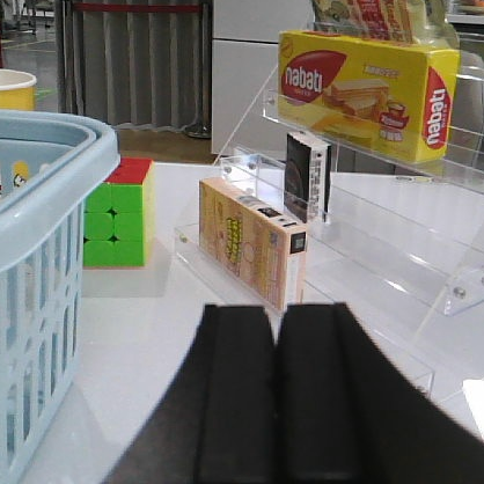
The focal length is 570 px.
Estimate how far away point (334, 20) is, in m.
0.58
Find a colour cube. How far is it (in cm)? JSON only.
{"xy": [121, 217], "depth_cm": 56.1}
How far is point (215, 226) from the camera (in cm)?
56.9
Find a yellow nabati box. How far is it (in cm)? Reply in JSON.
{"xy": [378, 95], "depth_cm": 48.3}
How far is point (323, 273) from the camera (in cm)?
56.6
